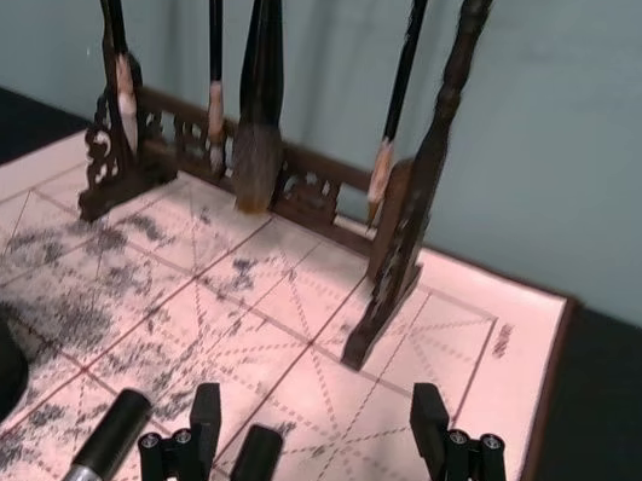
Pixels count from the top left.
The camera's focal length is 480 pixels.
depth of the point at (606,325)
approximately 36.7 cm
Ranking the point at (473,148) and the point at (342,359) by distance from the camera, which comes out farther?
the point at (473,148)
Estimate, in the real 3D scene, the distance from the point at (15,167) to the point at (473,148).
approximately 42.2 cm
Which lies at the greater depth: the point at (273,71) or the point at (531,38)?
the point at (531,38)
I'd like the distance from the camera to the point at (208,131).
approximately 35.0 cm
